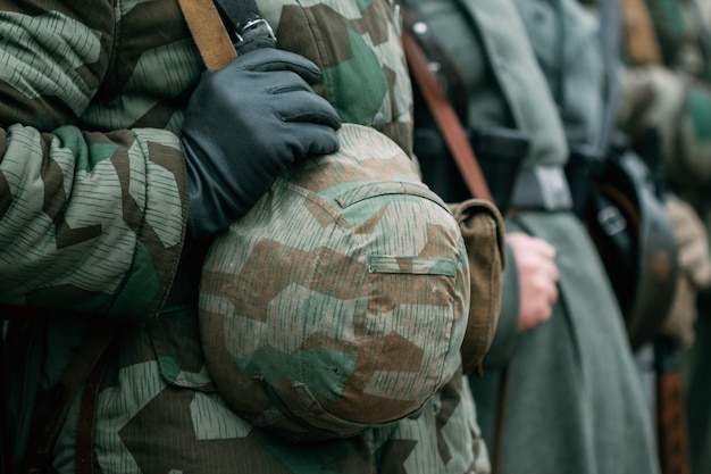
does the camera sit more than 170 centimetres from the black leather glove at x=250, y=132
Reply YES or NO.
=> NO.
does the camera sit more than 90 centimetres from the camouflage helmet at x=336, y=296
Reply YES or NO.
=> YES.
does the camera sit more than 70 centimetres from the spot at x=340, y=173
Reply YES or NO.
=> YES.
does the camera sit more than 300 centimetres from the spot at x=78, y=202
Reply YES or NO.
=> NO.
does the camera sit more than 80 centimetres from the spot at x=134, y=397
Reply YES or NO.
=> YES.
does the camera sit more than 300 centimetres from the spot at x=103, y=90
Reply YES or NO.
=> NO.
